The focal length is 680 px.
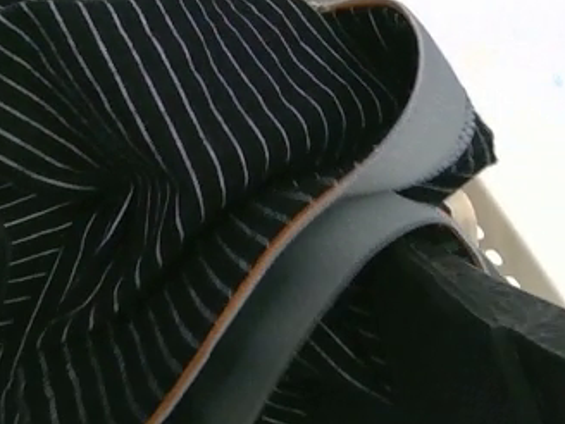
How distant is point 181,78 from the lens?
13.9cm

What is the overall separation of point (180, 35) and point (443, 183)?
0.209 ft

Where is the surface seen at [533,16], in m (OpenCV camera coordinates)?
(0.128, -0.101, 0.353)

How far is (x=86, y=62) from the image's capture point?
0.140 m

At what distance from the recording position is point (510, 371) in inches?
3.44

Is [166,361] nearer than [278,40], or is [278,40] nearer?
[166,361]

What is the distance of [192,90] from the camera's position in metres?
0.138

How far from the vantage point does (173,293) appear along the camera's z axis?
132 mm

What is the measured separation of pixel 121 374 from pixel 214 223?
0.112 feet

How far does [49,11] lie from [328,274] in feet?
0.275

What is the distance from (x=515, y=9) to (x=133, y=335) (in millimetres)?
295

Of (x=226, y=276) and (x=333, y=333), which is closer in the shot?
(x=226, y=276)

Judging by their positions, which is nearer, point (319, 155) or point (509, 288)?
point (509, 288)

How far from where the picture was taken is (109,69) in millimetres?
138

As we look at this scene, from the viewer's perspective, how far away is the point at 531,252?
24.2cm

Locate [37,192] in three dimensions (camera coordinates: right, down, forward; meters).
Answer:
(-0.059, -0.005, 0.156)

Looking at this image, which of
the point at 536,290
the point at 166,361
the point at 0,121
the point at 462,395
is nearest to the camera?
the point at 462,395

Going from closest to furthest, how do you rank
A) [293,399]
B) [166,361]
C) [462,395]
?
[462,395] < [166,361] < [293,399]

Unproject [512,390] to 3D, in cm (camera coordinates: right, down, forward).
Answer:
(2.8, 2.2, 8.7)

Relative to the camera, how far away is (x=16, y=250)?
0.518 feet

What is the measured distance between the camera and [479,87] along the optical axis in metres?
0.342

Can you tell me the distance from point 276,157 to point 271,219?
1.6 cm

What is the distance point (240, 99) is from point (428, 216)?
44 mm
